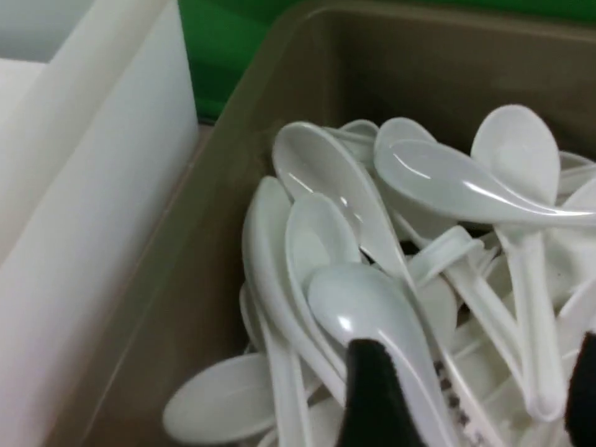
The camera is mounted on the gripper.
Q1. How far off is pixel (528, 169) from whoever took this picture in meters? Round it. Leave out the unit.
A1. 0.25

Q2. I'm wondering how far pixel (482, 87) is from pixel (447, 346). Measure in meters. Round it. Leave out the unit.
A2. 0.13

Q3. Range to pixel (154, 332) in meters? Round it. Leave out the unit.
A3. 0.20

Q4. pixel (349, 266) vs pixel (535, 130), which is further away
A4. pixel (535, 130)

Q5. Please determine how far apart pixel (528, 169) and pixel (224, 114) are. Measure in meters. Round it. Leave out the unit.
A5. 0.13

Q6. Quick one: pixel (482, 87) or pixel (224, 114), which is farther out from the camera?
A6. pixel (482, 87)

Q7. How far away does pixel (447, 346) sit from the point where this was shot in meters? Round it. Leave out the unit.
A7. 0.21

